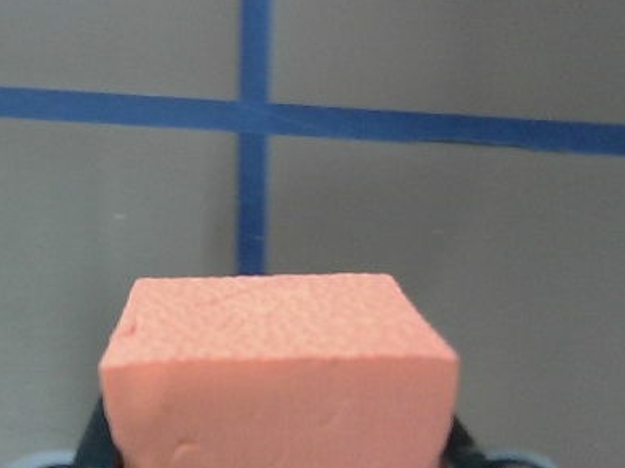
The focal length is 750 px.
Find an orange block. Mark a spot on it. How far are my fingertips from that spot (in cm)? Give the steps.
Where the fingertips would meet: pixel (267, 415), depth ≈ 15.9 cm
Orange block: pixel (281, 404), depth ≈ 12.6 cm
Ahead = object depth − fingertip depth = 12.6 − 15.9 = -3.3 cm
Right of the fingertips ≈ 0.0 cm
Down from the fingertips ≈ -1.0 cm
Total distance = √(ahead² + right² + down²) = √((-3.3)² + 0.0² + (-1.0)²) = 3.4 cm
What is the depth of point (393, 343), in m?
0.128
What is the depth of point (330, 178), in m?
0.243
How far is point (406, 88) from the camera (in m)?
0.239
